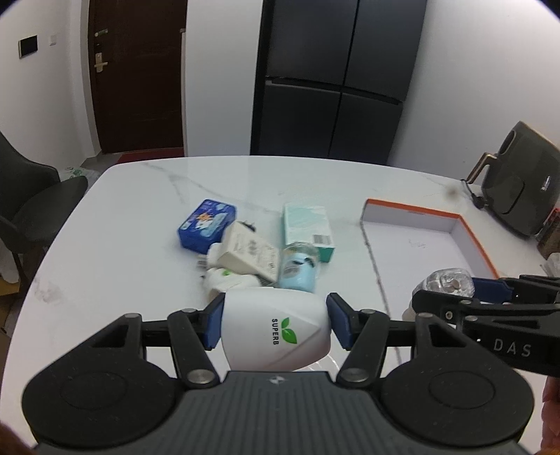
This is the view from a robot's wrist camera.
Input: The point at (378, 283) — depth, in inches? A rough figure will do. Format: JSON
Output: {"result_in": 14}
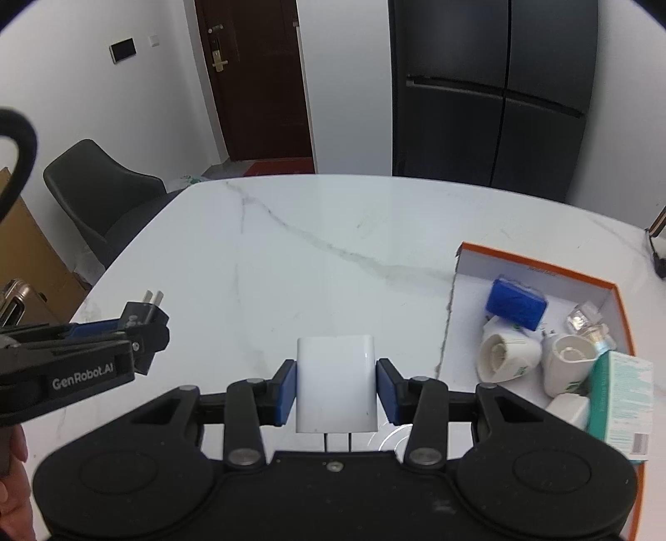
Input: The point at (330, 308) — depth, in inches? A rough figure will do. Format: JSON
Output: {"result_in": 14}
